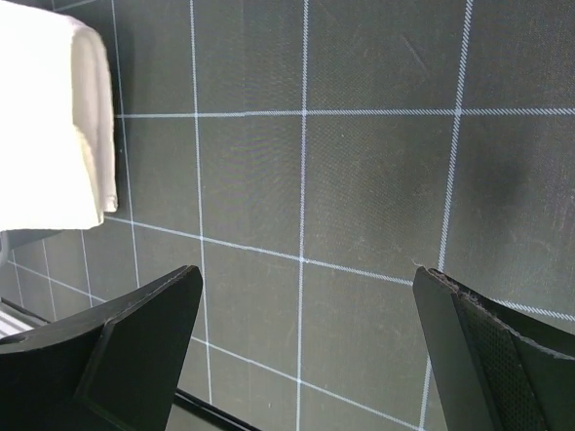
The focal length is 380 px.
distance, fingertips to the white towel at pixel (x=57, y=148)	302 mm
